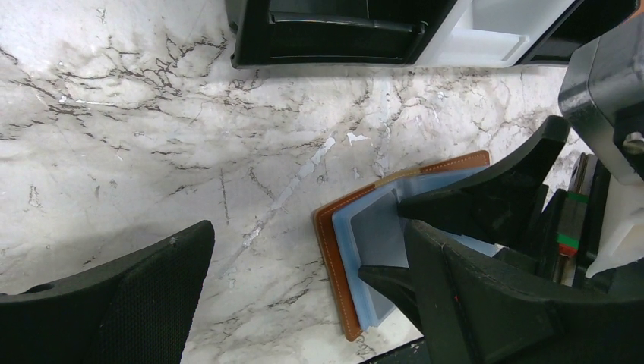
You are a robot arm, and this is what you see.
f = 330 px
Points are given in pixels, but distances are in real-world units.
Calculate the distance from point (285, 296) to point (214, 177). Reply in plain English.
=> Around 9.0 centimeters.
So which is further, point (508, 321) or point (214, 177)? Reply in plain English.
=> Point (214, 177), by depth.
Could you work out the distance between point (531, 110) and point (323, 88)? Reply in plain English.
=> Roughly 27.2 centimeters in a straight line.
Depth estimate for point (285, 296), please. Reply in plain English.
=> It's about 21.5 centimeters away.
